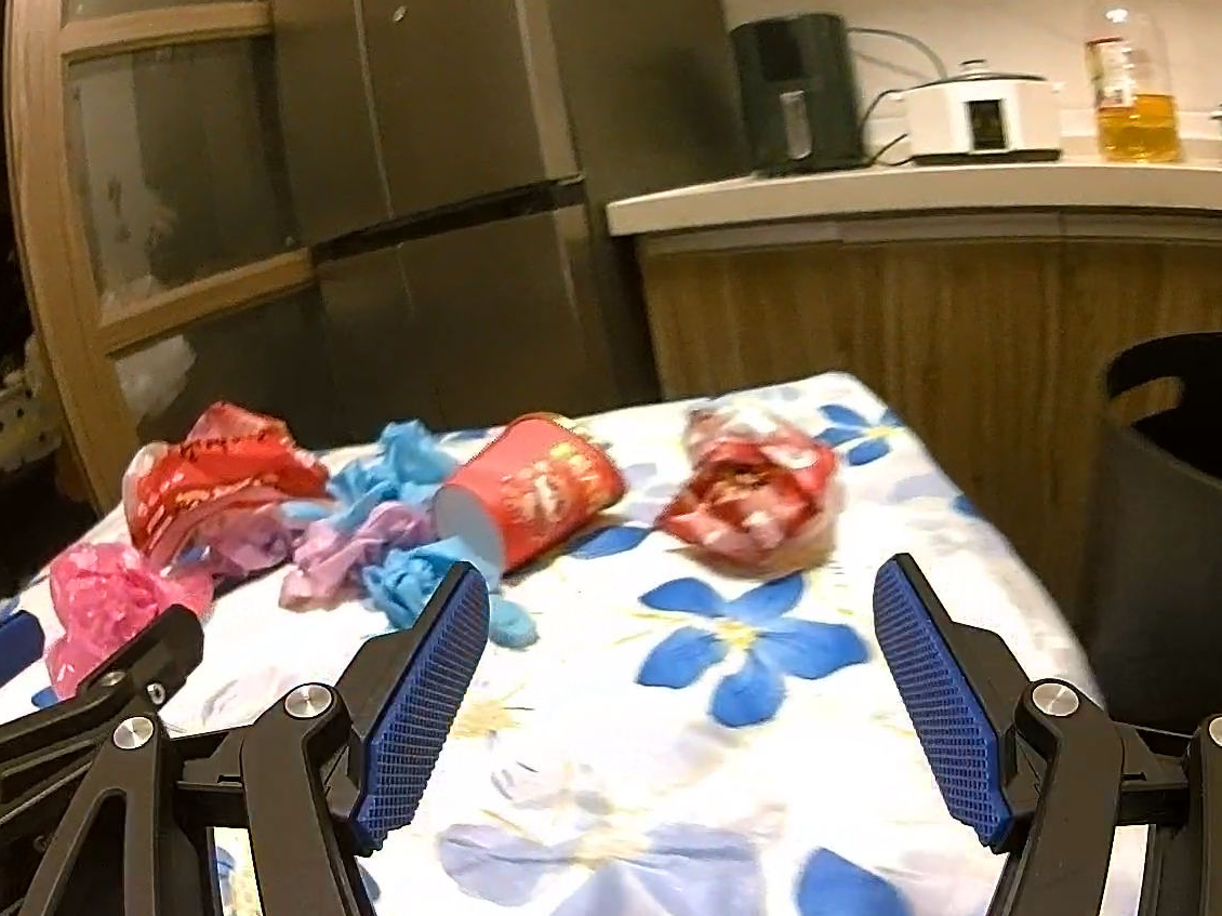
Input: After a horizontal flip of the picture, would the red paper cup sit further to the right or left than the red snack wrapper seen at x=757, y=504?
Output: right
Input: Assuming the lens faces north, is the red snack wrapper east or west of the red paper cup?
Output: east
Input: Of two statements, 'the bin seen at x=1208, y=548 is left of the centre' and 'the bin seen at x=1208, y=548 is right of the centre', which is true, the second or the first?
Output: the second
